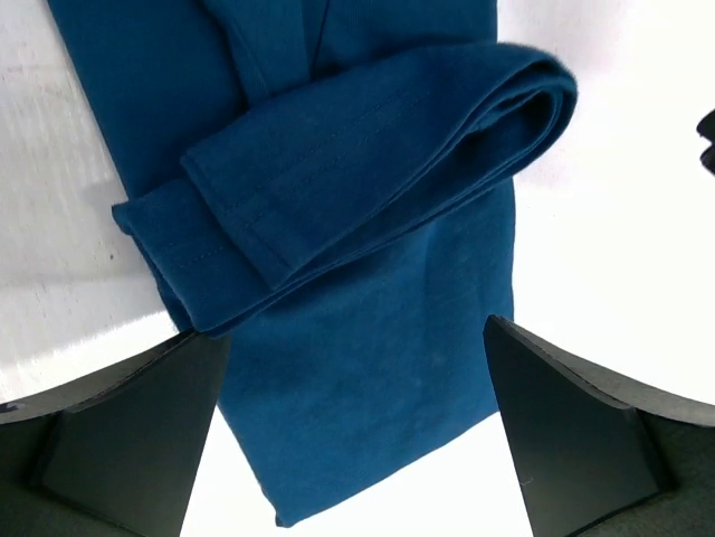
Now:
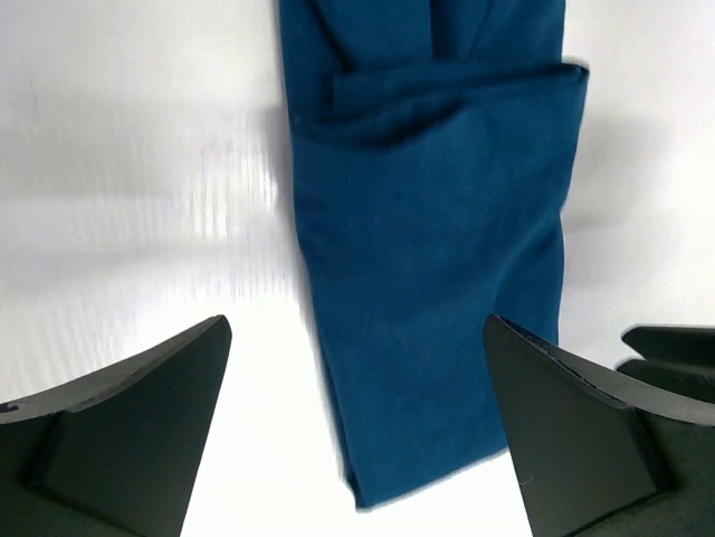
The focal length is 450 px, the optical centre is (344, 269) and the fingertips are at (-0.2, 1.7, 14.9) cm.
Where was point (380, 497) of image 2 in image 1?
[300, 515]
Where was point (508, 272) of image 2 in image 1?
[439, 226]
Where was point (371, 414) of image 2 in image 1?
[271, 423]
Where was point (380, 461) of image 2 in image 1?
[292, 474]
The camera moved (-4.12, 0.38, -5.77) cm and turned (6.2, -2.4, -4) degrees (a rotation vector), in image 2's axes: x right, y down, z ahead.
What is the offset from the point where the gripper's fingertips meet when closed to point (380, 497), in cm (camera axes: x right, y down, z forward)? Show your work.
In image 1: (300, 515)
Lens distortion: small
Corrected for the turn = (300, 515) rotated by (-6.2, 2.4, 4) degrees = (297, 578)
Shift in x = 297 - 380 = -83 px
Pixels from centre = 297 - 344 = -47 px
Depth = (focal length * move right - pixels from centre * move ahead) / shift = (450 * (-4.12) - (-47) * (-5.77)) / (-83) = (-1854 - 271.19) / (-83) = -2125.19 / (-83) = 25.6 cm
Right of the camera: about 2.2 cm
Down from the camera: about 13.2 cm
From the fingertips = (right, down, depth) - fingertips = (2.2, 13.2, 25.6) - (-0.2, 1.7, 14.9) = (2.4, 11.5, 10.7) cm
Would the fingertips close on that exact spot? no
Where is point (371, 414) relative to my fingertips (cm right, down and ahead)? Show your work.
In image 1: (271, 423)
Lens distortion: small
Corrected for the turn = (271, 423) rotated by (-6.2, 2.4, 4) degrees = (275, 473)
Shift in x = 275 - 371 = -96 px
Pixels from centre = 275 - 344 = -69 px
Depth = (focal length * move right - pixels from centre * move ahead) / shift = (450 * (-4.12) - (-69) * (-5.77)) / (-96) = (-1854 - 398.13) / (-96) = -2252.13 / (-96) = 23.5 cm
Right of the camera = (x - centre x) * depth / focal length = (371 - 344) * 23.5 / 450 = 1.4 cm
Down from the camera = (y - centre y) * depth / focal length = (414 - 269) * 23.5 / 450 = 7.6 cm
From the fingertips = (right, down, depth) - fingertips = (1.4, 7.6, 23.5) - (-0.2, 1.7, 14.9) = (1.6, 5.9, 8.6) cm
Would the fingertips close on that exact spot? no
